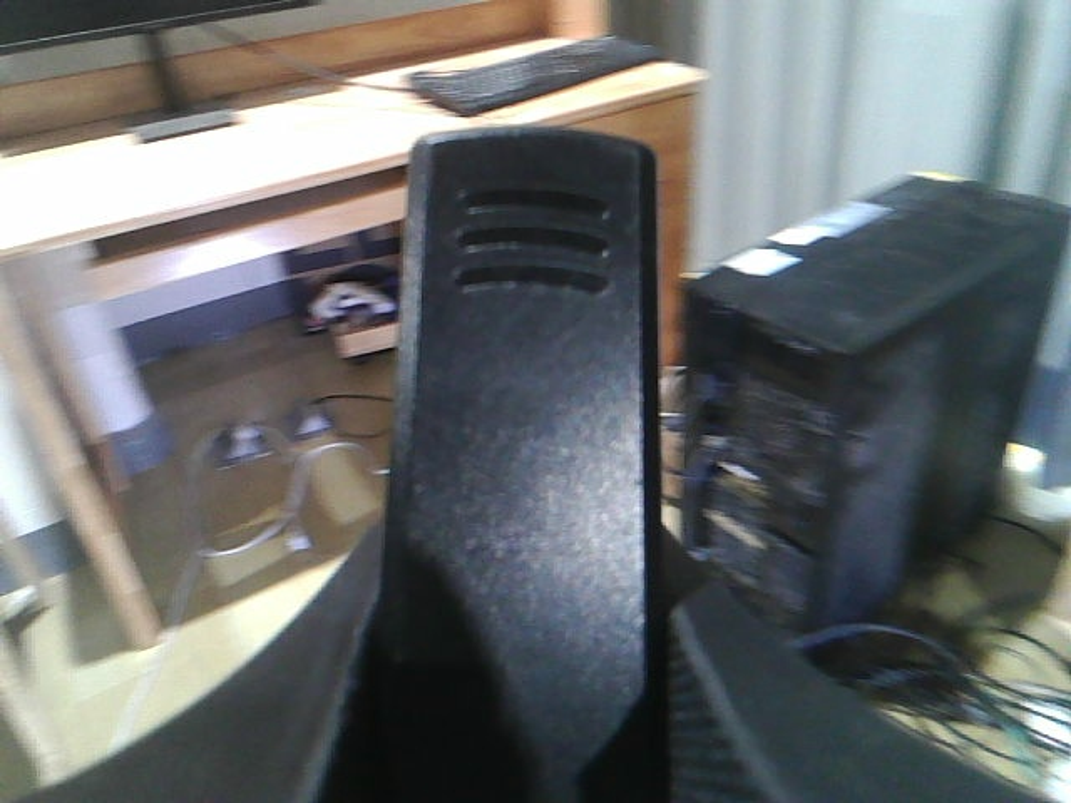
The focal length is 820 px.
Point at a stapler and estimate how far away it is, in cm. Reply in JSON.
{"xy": [522, 435], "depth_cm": 10.1}
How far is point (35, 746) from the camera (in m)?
1.163
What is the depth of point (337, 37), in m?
1.632
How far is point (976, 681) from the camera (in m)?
1.234
